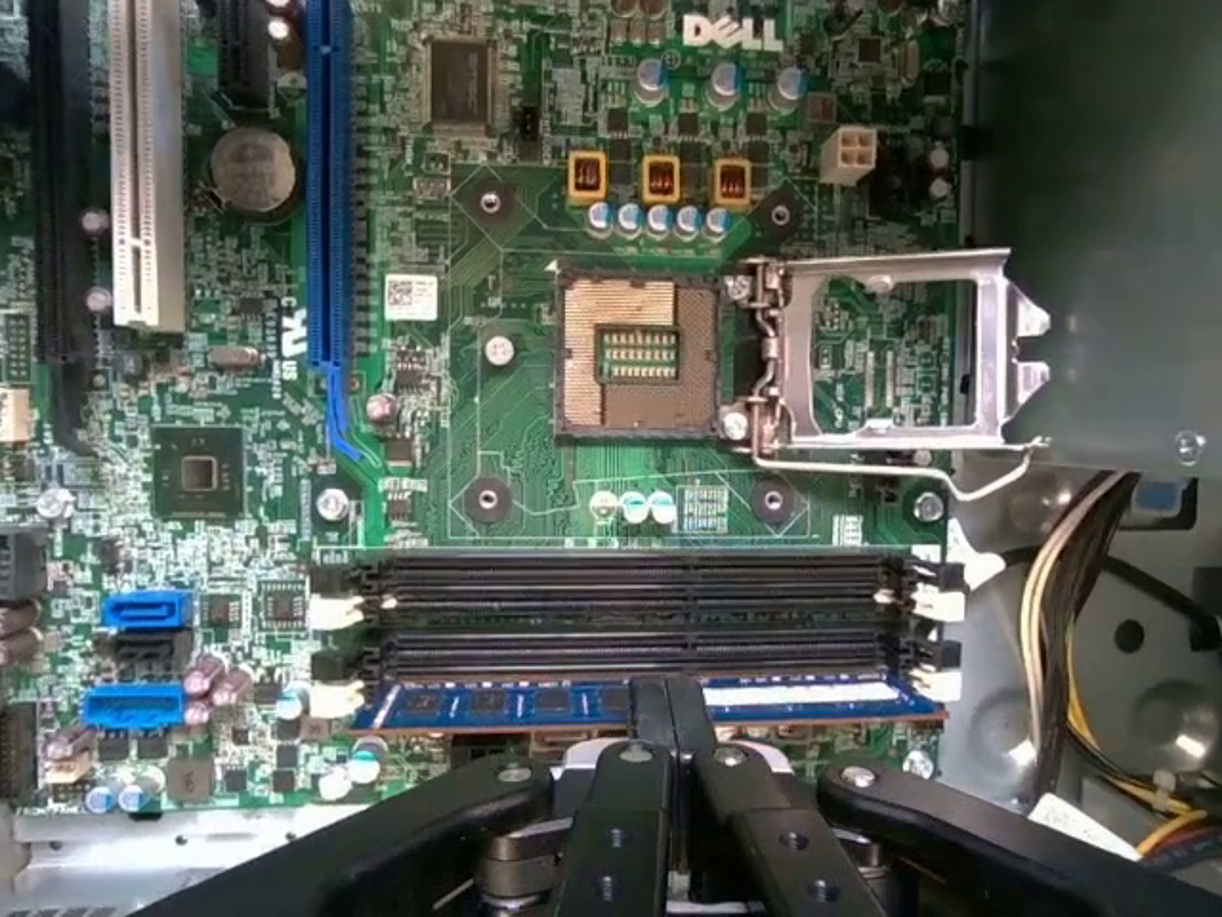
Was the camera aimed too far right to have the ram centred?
no

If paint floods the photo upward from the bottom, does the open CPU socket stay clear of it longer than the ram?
yes

